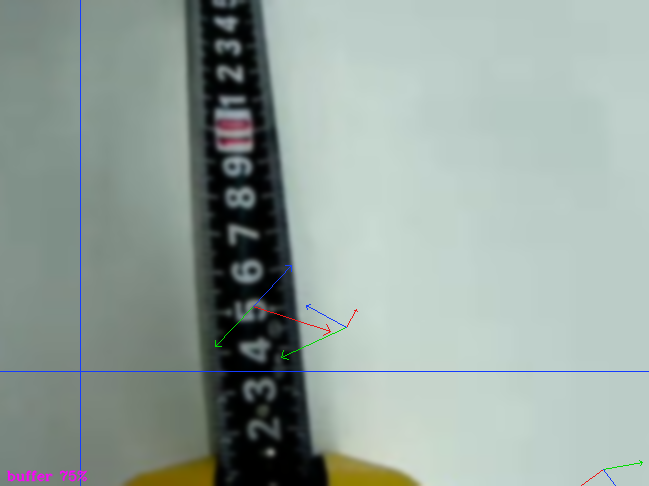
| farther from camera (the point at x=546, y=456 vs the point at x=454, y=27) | the point at x=454, y=27 |
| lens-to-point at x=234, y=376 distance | 11.6 cm |
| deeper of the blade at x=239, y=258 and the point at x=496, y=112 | the point at x=496, y=112 |
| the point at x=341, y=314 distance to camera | 13.4 cm |
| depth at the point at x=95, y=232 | 13.4 cm |
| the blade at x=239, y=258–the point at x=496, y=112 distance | 9.5 cm |
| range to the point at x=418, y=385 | 13.2 cm |
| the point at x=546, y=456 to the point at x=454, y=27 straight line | 14.3 cm |
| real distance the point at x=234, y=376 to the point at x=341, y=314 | 3.4 cm |
